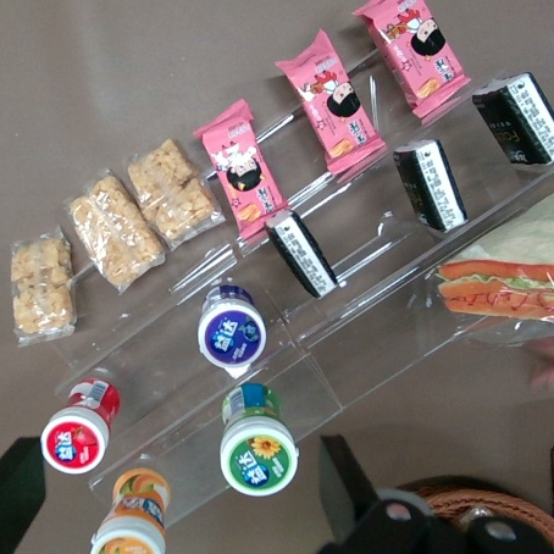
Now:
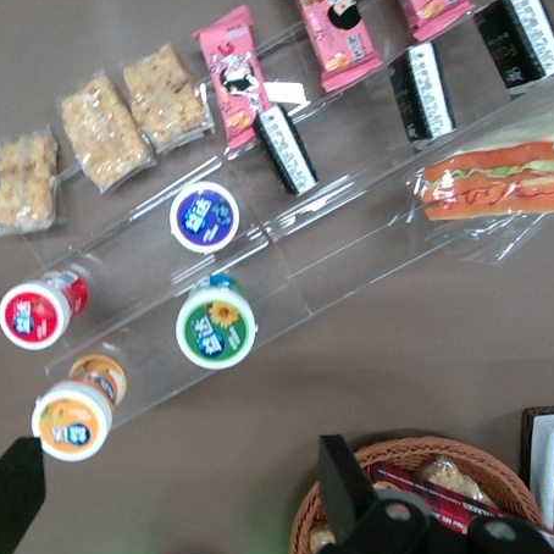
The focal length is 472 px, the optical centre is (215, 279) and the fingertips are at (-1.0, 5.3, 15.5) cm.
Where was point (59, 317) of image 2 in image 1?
[99, 442]
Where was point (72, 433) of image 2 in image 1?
out of view
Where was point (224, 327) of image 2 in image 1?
[267, 458]
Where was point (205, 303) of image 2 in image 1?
[247, 438]
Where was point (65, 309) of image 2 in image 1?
[103, 431]
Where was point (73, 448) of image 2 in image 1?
out of view
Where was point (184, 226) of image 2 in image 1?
[213, 346]
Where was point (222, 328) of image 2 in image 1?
[266, 460]
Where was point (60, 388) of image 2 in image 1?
[113, 527]
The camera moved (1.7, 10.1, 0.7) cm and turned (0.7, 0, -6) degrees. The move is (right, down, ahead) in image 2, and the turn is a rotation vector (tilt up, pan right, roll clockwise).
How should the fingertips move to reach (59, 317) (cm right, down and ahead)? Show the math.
Same point in image 1: (99, 442)
Lens distortion: small
With the camera's turn undone = (99, 442) rotated by (-0.7, 0, 6) degrees = (82, 435)
Parallax in y = 435 - 317 = 118 px
Pixels from centre = 435 - 279 = 156 px
Depth = (focal length · move down - pixels from centre · move ahead) / parallax = (472 · 10.1 - 156 · 0.7) / 118 = (4767.2 - 109.2) / 118 = 4658 / 118 = 39.5 cm
Right of the camera = (x - centre x) · depth / focal length = (59 - 215) · 39.5 / 472 = -13.1 cm
Down from the camera = (y - centre y) · depth / focal length = (317 - 279) · 39.5 / 472 = 3.2 cm
From the fingertips = (right, down, depth) - fingertips = (-13.1, 3.2, 39.5) - (-1.0, 5.3, 15.5) = (-12.1, -2.1, 24.0) cm
Is that point where the fingertips would close? no
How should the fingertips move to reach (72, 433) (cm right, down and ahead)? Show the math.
Same point in image 1: out of view, so can't triangulate
Depth ≈ 33.8 cm
Right of the camera ≈ -10.3 cm
Down from the camera ≈ 11.2 cm
From the fingertips = (right, down, depth) - fingertips = (-10.3, 11.2, 33.8) - (-1.0, 5.3, 15.5) = (-9.3, 5.9, 18.3) cm
Is that point where the fingertips would close? no
